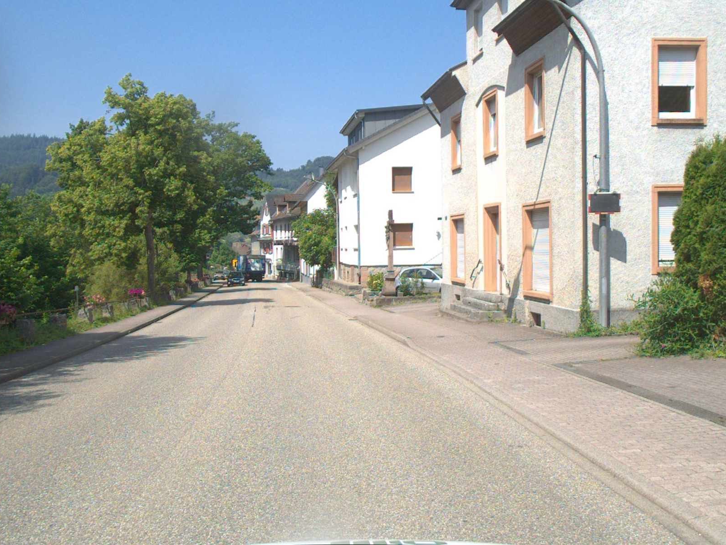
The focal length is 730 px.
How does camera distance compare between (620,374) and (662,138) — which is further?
(662,138)

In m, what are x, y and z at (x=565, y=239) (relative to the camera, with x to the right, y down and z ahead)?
(4.47, -0.70, 16.23)

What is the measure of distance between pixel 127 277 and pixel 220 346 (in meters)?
27.4

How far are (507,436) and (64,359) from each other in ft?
34.1

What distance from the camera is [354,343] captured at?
1608 cm

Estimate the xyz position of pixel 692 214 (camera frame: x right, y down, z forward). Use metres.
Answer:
(5.19, -0.87, 11.63)

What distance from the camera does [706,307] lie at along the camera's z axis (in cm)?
1136

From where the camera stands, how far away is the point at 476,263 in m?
22.9

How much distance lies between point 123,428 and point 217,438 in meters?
1.17

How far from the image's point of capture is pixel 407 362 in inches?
500

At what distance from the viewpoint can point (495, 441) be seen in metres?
6.86

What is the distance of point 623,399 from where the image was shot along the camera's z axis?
8.40 metres

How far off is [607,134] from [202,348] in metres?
9.63

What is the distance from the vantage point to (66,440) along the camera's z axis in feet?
22.9

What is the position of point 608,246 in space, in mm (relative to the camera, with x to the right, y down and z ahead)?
(5253, -519, 15764)

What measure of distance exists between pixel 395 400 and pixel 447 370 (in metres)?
2.92

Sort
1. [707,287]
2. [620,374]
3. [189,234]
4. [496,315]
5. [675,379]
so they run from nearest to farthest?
[675,379], [620,374], [707,287], [496,315], [189,234]

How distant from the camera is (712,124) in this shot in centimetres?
1602

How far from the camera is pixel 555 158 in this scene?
1665 centimetres

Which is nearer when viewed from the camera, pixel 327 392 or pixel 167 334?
pixel 327 392

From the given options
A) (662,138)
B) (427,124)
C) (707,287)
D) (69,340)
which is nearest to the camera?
(707,287)

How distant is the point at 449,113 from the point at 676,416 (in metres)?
19.4

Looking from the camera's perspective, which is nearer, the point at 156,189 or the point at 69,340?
the point at 69,340
